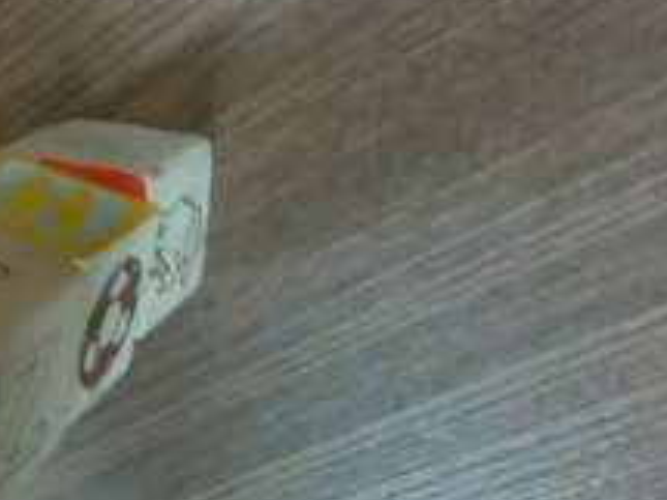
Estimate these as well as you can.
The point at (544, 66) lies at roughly 0.170 meters from the camera.
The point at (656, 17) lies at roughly 0.164 meters from the camera.
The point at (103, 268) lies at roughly 0.139 meters from the camera.
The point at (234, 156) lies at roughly 0.187 meters from the camera.
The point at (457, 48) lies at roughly 0.172 meters from the camera.
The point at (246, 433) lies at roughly 0.203 meters from the camera.
